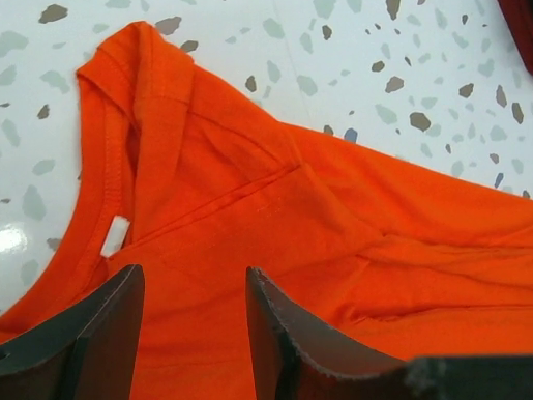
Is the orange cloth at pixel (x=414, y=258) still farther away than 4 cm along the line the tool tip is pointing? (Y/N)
Y

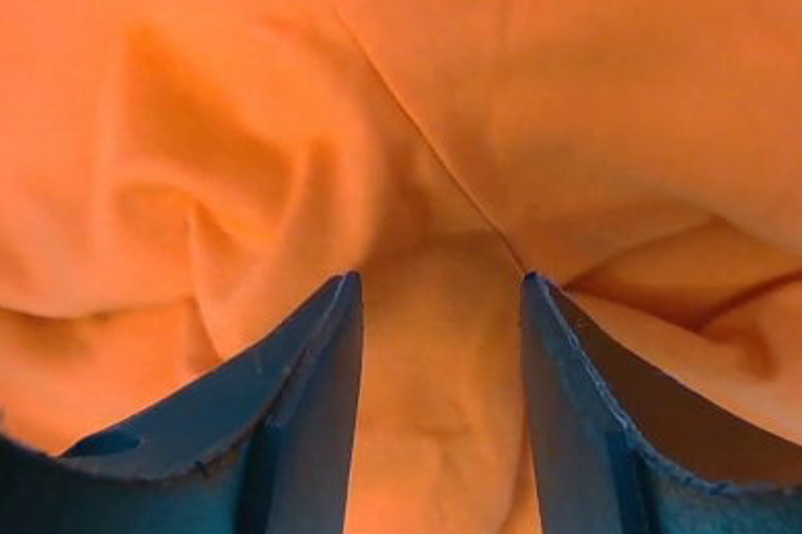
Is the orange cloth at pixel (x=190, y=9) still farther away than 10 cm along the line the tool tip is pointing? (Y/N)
N

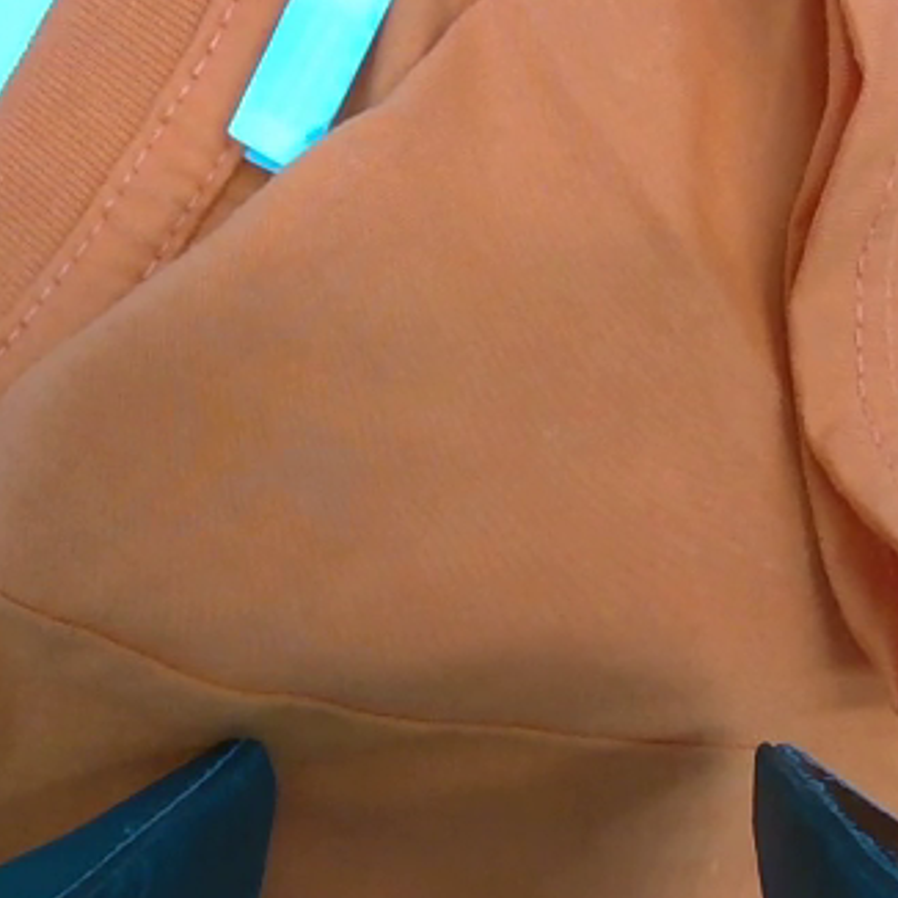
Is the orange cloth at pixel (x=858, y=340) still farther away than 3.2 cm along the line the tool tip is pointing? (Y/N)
Y

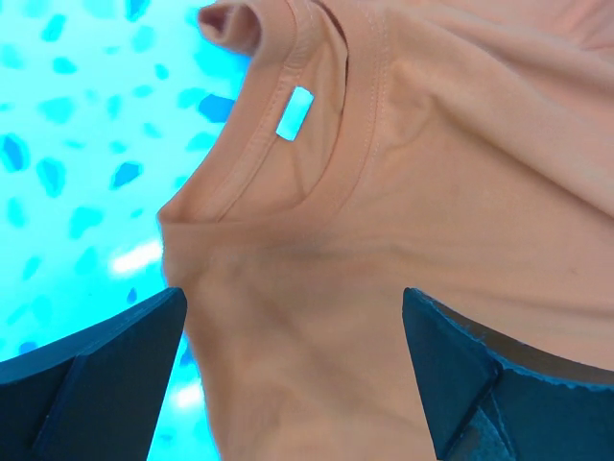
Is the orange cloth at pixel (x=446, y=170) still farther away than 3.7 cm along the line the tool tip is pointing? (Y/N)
Y

